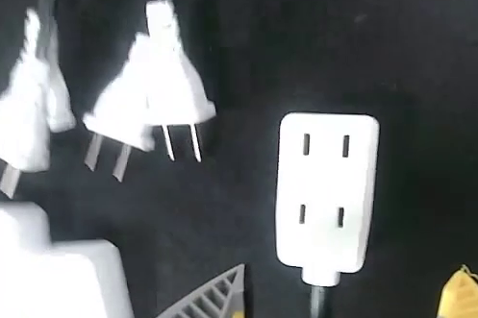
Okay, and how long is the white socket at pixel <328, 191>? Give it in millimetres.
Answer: Around 57 mm, longest side.
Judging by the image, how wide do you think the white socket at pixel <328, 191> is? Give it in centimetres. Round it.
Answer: Probably around 3 cm.
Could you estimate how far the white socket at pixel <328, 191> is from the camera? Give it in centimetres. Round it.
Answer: The camera is 14 cm from the white socket at pixel <328, 191>.
